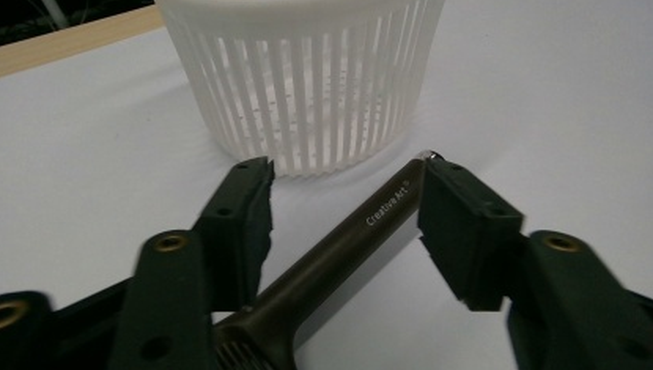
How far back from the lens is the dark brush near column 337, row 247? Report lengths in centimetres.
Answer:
13.6cm, roughly.
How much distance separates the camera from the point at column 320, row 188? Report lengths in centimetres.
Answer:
Estimated at 17.6cm.
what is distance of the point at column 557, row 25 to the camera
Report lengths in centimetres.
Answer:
Maybe 29.5cm.
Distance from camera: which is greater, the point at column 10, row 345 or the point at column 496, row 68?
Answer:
The point at column 496, row 68 lies farther out.
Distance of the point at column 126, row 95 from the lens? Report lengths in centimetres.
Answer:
Around 22.3cm.
